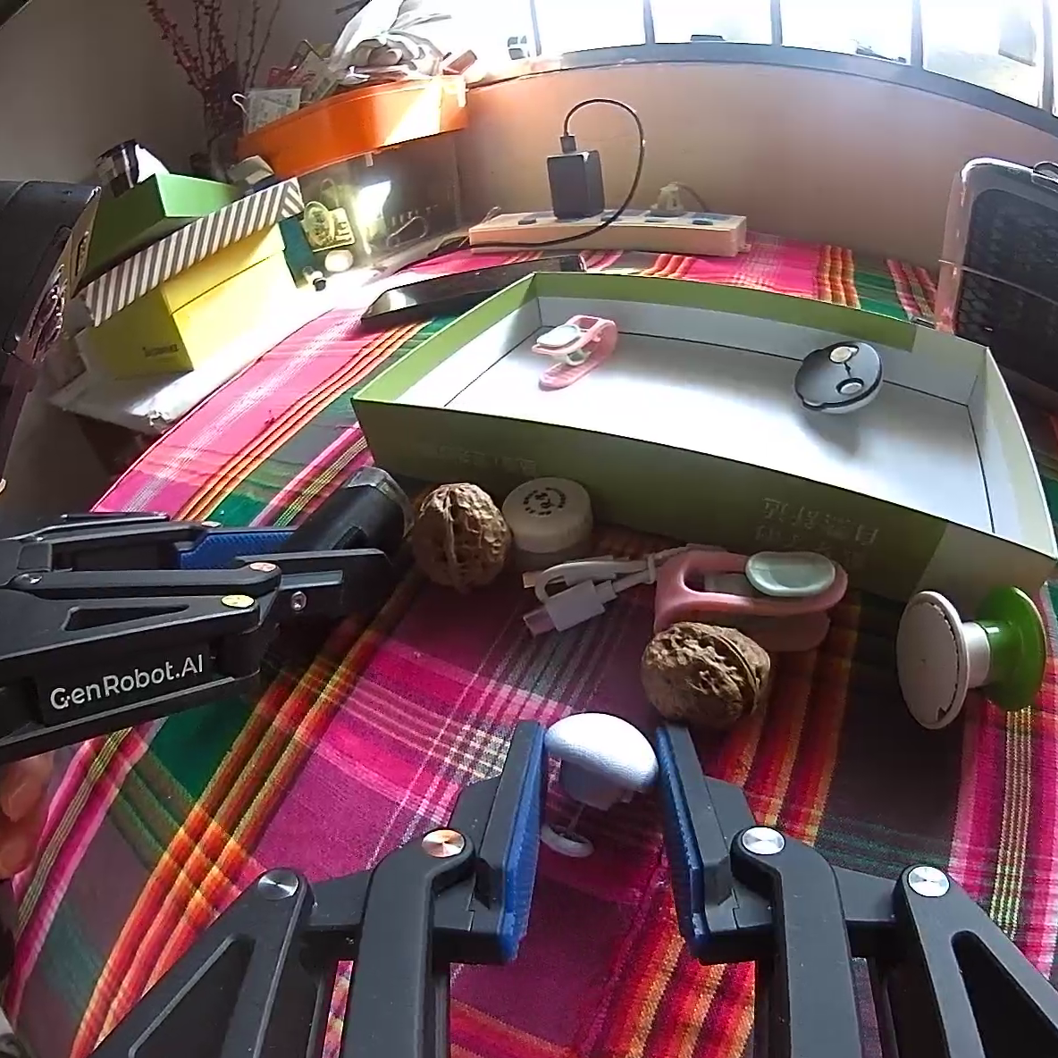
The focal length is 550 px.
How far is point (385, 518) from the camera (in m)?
0.164
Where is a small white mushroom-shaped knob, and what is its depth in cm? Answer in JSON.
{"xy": [601, 758], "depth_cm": 10.7}
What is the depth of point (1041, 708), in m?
0.120
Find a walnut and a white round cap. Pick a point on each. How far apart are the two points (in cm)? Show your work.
Walnut: pixel (707, 675), depth: about 11.5 cm
White round cap: pixel (550, 524), depth: about 15.5 cm
Offset across the image: about 5.3 cm
Depth offset = 15.5 - 11.5 = 4.0 cm
Total distance = sqrt(offset across the image^2 + depth offset^2) = sqrt(5.3^2 + 4.0^2) = 6.6 cm
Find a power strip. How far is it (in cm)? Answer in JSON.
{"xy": [608, 230], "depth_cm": 39.7}
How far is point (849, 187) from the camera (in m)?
0.384
